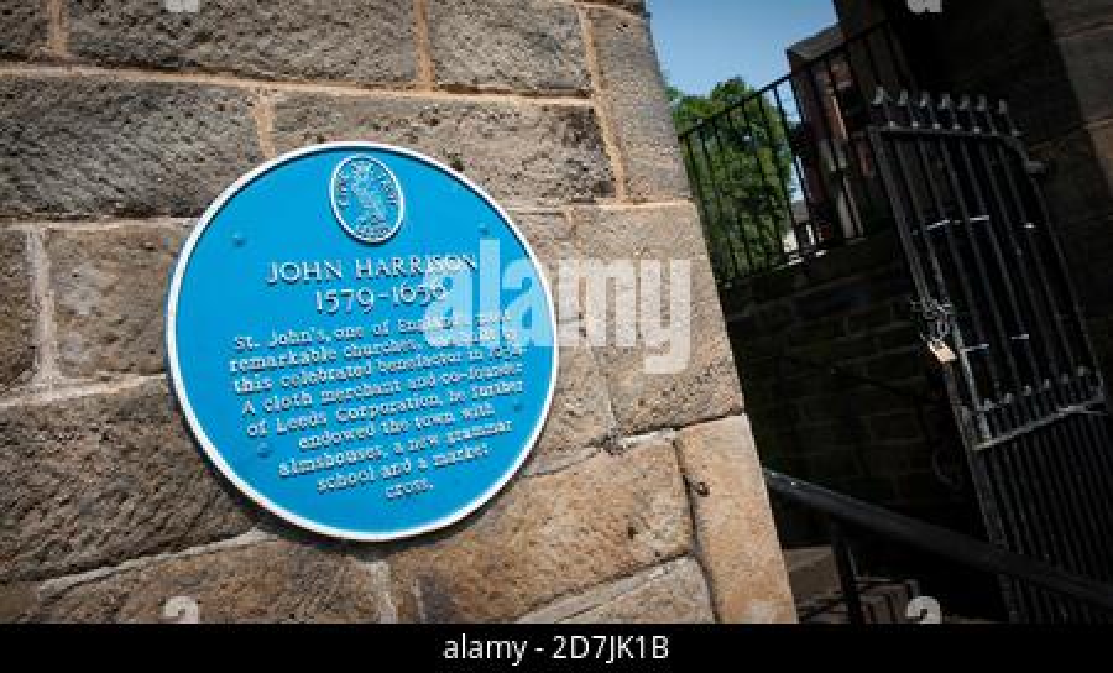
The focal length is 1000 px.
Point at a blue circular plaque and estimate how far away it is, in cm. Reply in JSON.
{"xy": [359, 342], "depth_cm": 133.8}
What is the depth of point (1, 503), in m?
1.185
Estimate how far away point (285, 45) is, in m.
1.370
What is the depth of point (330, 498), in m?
1.292
